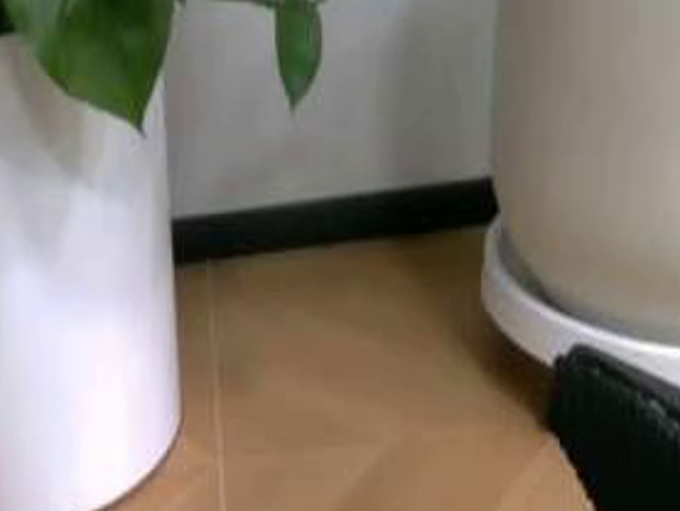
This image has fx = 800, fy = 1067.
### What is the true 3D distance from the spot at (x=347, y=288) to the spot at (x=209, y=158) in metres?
0.27 m.

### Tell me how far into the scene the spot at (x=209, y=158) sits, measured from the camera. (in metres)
1.27 m.

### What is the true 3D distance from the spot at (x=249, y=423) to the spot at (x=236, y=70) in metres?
0.46 m.

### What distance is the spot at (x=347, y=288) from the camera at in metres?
1.22 m.

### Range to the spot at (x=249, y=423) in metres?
0.97 m.

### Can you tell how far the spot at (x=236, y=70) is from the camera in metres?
1.24 m.

